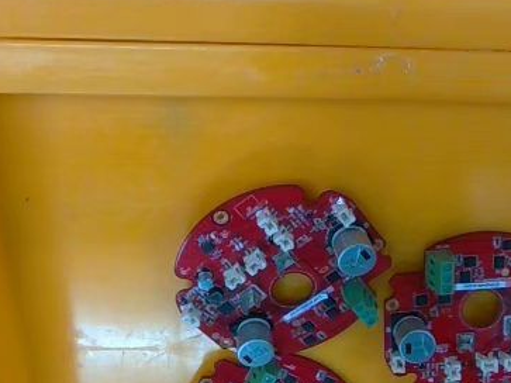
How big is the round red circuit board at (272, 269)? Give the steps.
Actual size ≈ 9.3 cm
Edges: (175, 269), (386, 269)
Apparent size = 386 - 175 = 211 px
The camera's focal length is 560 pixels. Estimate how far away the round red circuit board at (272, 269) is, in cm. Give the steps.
Depth = focal length * actual size / apparent size = 560 * 9.3 / 211 = 24.7 cm
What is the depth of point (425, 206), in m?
0.244
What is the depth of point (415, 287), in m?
0.252
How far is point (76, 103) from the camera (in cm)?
22.1
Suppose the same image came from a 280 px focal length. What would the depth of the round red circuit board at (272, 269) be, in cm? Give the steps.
Depth = focal length * actual size / apparent size = 280 * 9.3 / 211 = 12.3 cm
